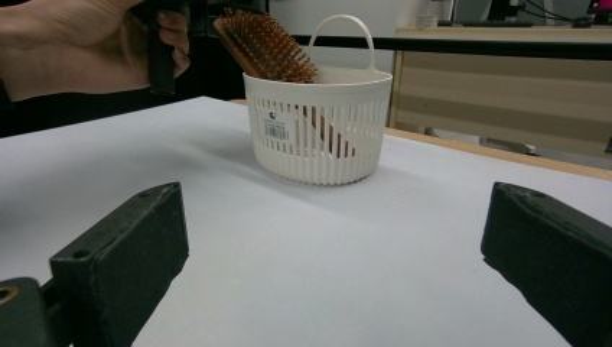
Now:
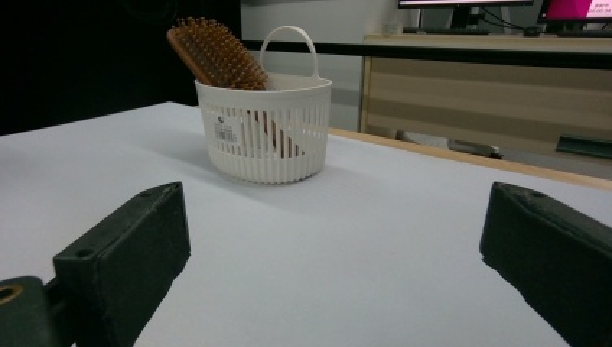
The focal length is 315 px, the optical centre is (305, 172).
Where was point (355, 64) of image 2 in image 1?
[386, 59]
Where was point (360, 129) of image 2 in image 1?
[388, 126]
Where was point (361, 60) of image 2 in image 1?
[392, 54]
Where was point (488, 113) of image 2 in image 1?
[529, 111]
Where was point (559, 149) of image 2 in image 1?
[609, 150]
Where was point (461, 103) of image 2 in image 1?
[499, 100]
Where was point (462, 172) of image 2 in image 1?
[531, 177]
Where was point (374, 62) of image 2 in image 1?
[406, 57]
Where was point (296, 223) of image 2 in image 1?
[358, 230]
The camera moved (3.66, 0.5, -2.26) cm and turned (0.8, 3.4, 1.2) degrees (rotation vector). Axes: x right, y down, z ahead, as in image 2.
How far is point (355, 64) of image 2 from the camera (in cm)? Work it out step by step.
Same point in image 1: (386, 59)
Lens distortion: small
Corrected for the turn = (386, 59) rotated by (-0.8, -3.4, -1.2) degrees = (364, 64)
Disparity in x = 364 − 355 = 9 px, too small to triangulate
Depth ≈ 148.2 cm
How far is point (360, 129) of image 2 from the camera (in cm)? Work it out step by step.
Same point in image 1: (388, 126)
Lens distortion: small
Corrected for the turn = (388, 126) rotated by (-0.8, -3.4, -1.2) degrees = (367, 130)
Disparity in x = 367 − 360 = 7 px, too small to triangulate
Depth ≈ 160.4 cm
